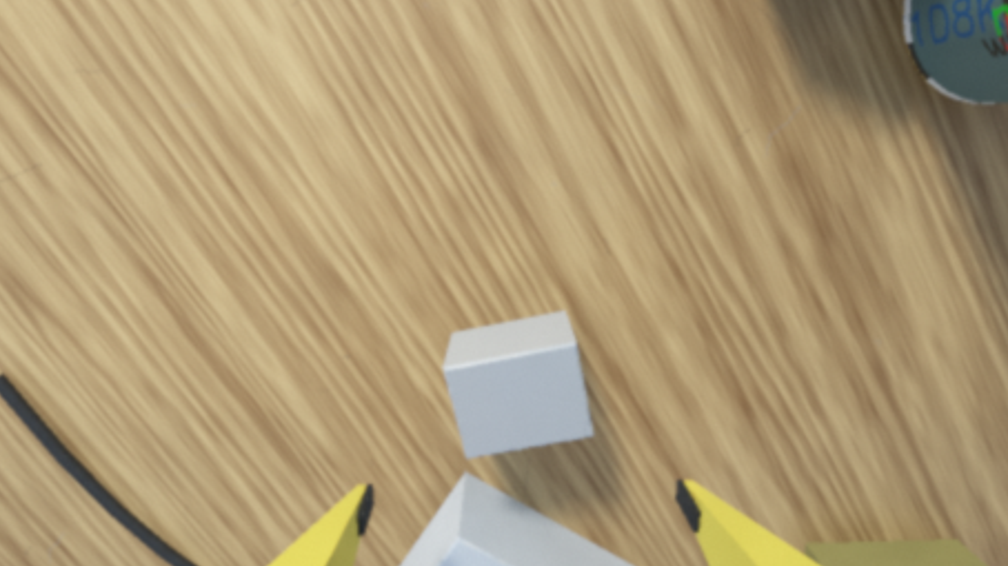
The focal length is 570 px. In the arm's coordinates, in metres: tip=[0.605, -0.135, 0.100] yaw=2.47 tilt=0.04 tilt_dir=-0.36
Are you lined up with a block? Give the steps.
Block: pixel (518, 385)
Spot straight below the gripper: (520, 431)
Offset right in the picture ≈ -0.002 m
Offset up in the picture ≈ 0.018 m
Picture right, in the arm's axes = (cos(yaw), sin(yaw)) = (cos(2.47), sin(2.47)) = (-0.783, 0.622)
Picture up, in the arm's axes = (-sin(yaw), cos(yaw)) = (-0.622, -0.783)
Move = offset right × picture right + offset up × picture up = -0.002 × (-0.783, 0.622) + 0.018 × (-0.622, -0.783) = (-0.010, -0.015) m
Target = tip + move = (0.605, -0.135) + (-0.010, -0.015) = (0.595, -0.150) m
Length of the move = √((-0.010)² + (-0.015)²) = 0.018 m
Lined up (within 0.02 m)? 0.018 < 0.02, so yes
